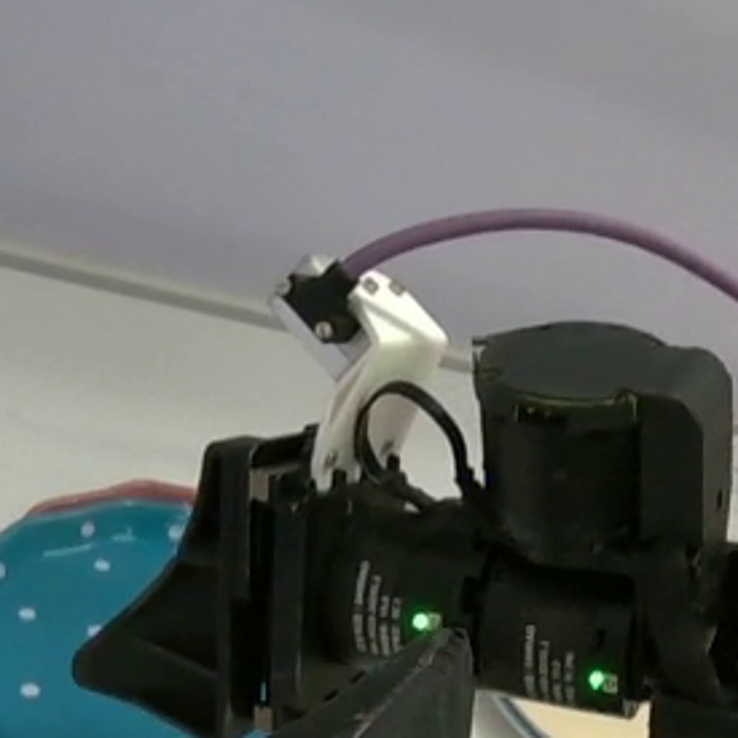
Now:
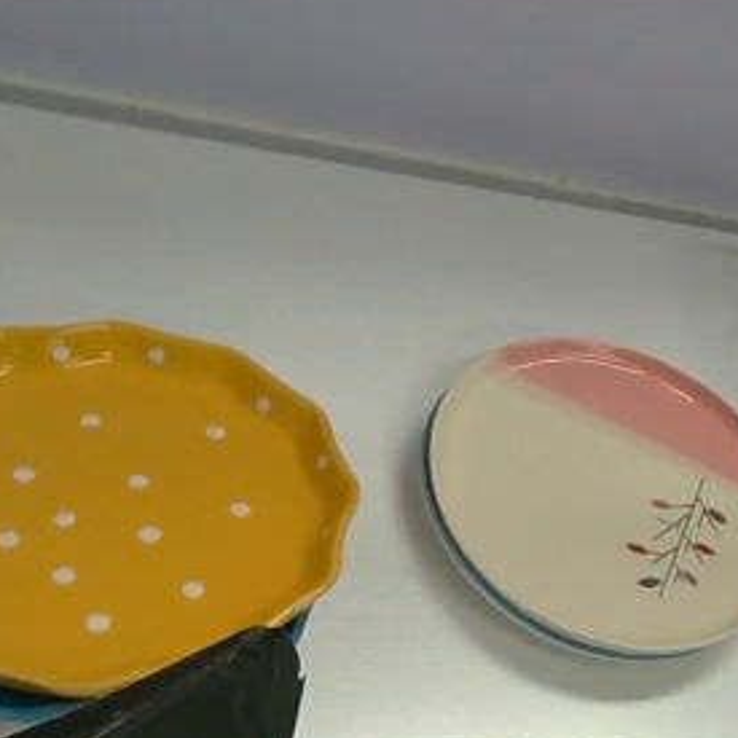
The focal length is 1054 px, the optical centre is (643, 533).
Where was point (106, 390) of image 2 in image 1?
hidden
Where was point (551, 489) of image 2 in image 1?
hidden
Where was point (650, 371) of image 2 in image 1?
hidden
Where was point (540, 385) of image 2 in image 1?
hidden
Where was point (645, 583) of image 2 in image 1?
hidden
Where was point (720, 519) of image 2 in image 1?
hidden
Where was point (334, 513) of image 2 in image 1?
hidden
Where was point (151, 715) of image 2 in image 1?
on the gripper
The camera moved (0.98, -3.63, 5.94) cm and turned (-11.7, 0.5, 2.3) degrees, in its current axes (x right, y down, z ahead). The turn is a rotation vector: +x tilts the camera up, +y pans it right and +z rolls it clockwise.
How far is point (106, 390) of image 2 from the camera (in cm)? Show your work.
Same point in image 1: hidden, so can't triangulate
Depth by eye ≈ 45.4 cm
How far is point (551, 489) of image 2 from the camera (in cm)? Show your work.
Same point in image 1: hidden, so can't triangulate
Depth by eye ≈ 55.7 cm
